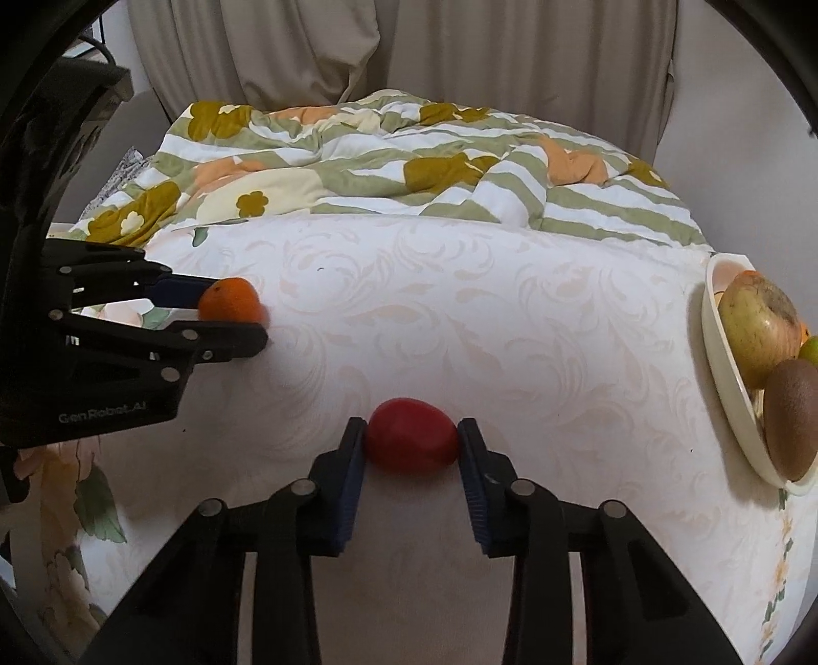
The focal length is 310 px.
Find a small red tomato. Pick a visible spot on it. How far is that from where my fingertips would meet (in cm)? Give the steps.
Where the fingertips would meet: pixel (412, 436), depth ≈ 12.9 cm
Small red tomato: pixel (410, 437), depth ≈ 10.6 cm
Forward = object depth − fingertip depth = 10.6 − 12.9 = -2.3 cm
Right of the fingertips ≈ -0.1 cm
Down from the fingertips ≈ -0.6 cm
Total distance = √(forward² + right² + down²) = √((-2.3)² + (-0.1)² + (-0.6)²) = 2.4 cm
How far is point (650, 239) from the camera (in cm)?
47.0
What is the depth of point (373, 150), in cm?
59.6
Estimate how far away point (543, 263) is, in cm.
17.9
